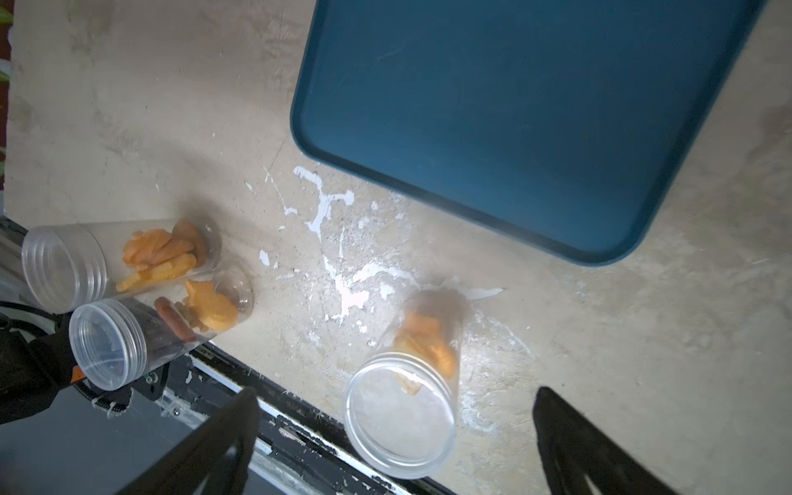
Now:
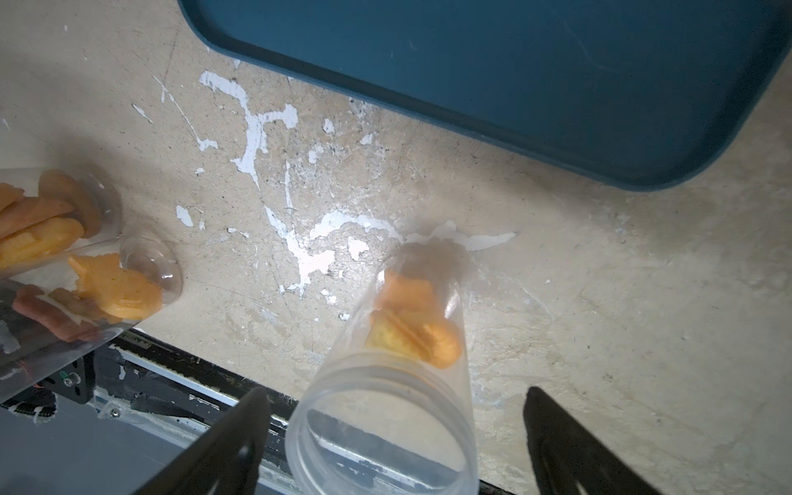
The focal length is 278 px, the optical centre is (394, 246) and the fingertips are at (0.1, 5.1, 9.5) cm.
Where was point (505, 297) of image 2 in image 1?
[496, 337]
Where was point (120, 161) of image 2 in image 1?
[227, 217]
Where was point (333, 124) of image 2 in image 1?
[377, 204]
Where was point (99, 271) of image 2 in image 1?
[202, 292]
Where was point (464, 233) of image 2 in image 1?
[465, 286]
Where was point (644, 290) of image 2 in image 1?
[602, 341]
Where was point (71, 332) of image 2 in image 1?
[184, 334]
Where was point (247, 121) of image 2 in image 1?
[320, 198]
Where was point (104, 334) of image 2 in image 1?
[196, 341]
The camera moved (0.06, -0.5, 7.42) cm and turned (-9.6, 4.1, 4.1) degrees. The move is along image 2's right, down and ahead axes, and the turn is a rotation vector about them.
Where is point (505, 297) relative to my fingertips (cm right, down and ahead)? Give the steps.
Same point in image 1: (496, 337)
Lens distortion: small
With the camera's turn undone = (496, 337) rotated by (9.6, -4.1, -4.1) degrees = (475, 280)
Parallax in x = 475 − 505 = -30 px
Pixels from centre = 475 − 394 = 81 px
Depth = (focal length × move right − pixels from centre × move ahead) / parallax = (278 × 0.06 − 81 × 7.42) / (-30) = (16.68 − 601.02) / (-30) = -584.34 / (-30) = 19.5 cm
Right of the camera ≈ 7.8 cm
Down from the camera ≈ 3.3 cm
From the fingertips = (right, down, depth) − fingertips = (7.8, 3.3, 19.5) − (0.1, 5.1, 9.5) = (7.7, -1.8, 10.0) cm
Between the fingers? no
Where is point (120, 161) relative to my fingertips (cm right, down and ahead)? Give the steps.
Same point in image 1: (227, 217)
Lens distortion: small
With the camera's turn undone = (227, 217) rotated by (9.6, -4.1, -4.1) degrees = (190, 180)
Parallax in x = 190 − 120 = 70 px
Pixels from centre = 190 − 394 = -204 px
Depth = (focal length × move right − pixels from centre × move ahead) / parallax = (278 × 0.06 − (-204) × 7.42) / 70 = (16.68 − (-1513.68)) / 70 = 1530.36 / 70 = 21.9 cm
Right of the camera ≈ -21.6 cm
Down from the camera ≈ -6.3 cm
From the fingertips = (right, down, depth) − fingertips = (-21.6, -6.3, 21.9) − (0.1, 5.1, 9.5) = (-21.7, -11.4, 12.4) cm
Between the fingers? no
